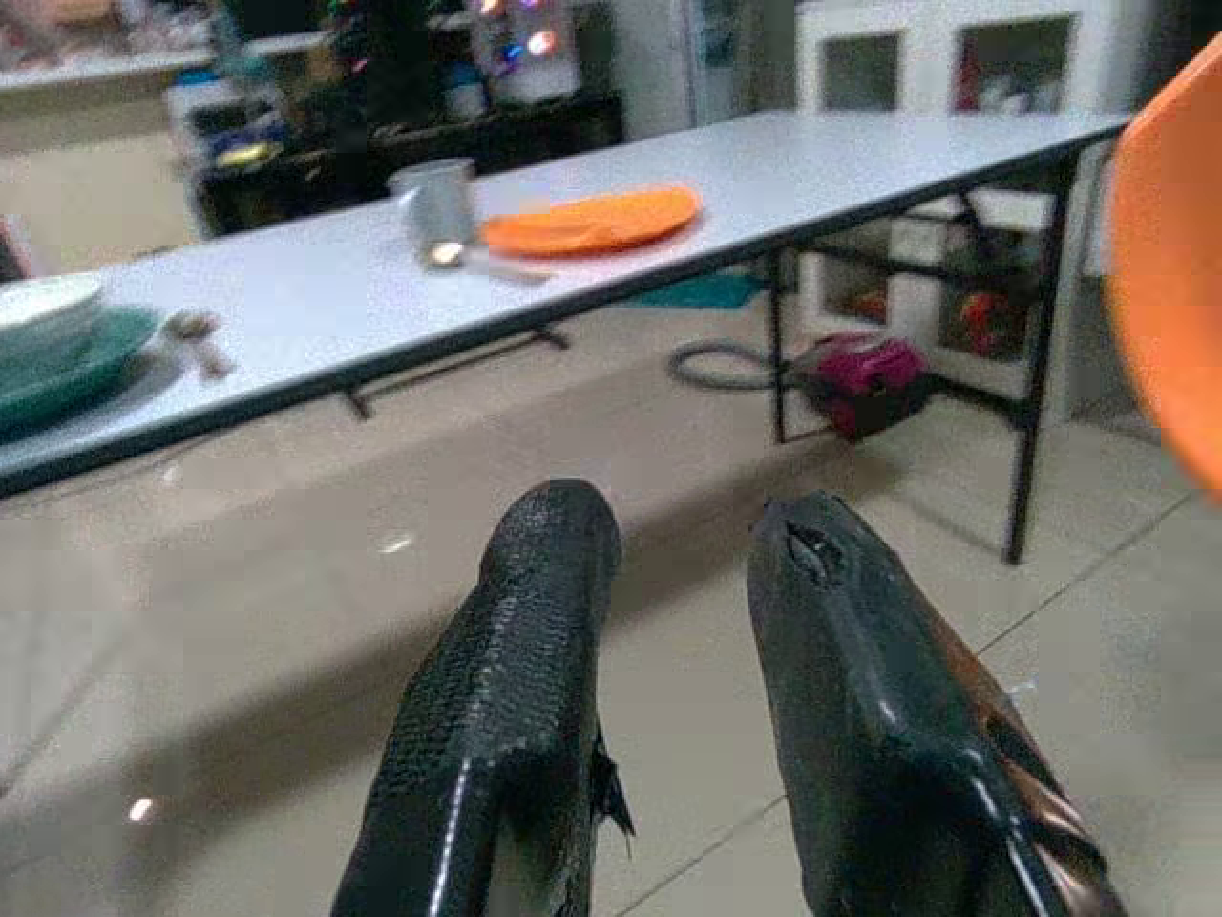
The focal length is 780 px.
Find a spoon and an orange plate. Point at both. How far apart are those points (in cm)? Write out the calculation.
Spoon: pixel (447, 256), depth: about 72.1 cm
Orange plate: pixel (617, 220), depth: about 79.3 cm
Difference across the image: about 16.7 cm
Depth difference = 79.3 - 72.1 = 7.2 cm
Distance = sqrt(difference across the image^2 + depth difference^2) = sqrt(16.7^2 + 7.2^2) = 18.2 cm
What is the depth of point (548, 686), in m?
0.062
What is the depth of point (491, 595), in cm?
7.0
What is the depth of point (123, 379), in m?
0.566
